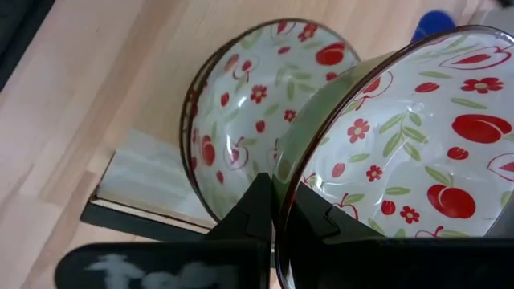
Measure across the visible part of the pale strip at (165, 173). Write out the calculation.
True span ≈ 4.7 cm
Endpoints: (154, 212), (173, 147)
Span in pixels = √((173 − 154)² + (212 − 147)²) = 68 px
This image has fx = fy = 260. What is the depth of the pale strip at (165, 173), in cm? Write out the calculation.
Distance from the camera = focal length × true span / span in pixels = 260 × 4.7 / 68 = 18.0 cm
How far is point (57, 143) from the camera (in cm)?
27.7
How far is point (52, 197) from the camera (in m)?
0.283
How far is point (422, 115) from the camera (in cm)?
13.5
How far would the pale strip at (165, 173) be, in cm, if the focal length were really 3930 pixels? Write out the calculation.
Distance from the camera = focal length × true span / span in pixels = 3930 × 4.7 / 68 = 271.6 cm
